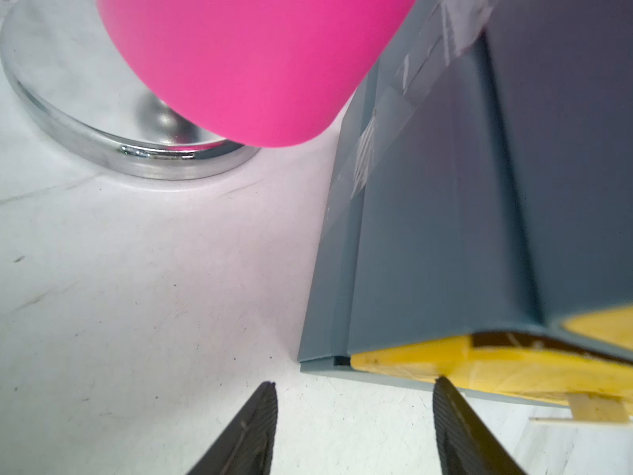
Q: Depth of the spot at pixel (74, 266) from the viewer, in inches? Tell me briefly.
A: It's roughly 6.0 inches from the lens.
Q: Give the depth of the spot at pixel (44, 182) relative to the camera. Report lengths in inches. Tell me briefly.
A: It's 6.4 inches away.
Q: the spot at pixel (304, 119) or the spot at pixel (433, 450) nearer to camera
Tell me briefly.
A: The spot at pixel (304, 119), it seems.
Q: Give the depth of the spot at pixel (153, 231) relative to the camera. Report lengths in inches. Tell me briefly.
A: Its depth is about 6.7 inches.
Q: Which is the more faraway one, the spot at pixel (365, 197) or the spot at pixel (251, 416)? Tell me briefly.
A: The spot at pixel (365, 197) sits farther back.
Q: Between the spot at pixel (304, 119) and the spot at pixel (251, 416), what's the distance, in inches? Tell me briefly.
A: approx 3.3 inches
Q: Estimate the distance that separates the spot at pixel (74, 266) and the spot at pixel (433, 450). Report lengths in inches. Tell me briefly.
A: That's roughly 9.3 inches.
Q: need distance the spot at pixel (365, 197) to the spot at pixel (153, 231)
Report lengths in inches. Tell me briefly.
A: My estimate is 5.1 inches.
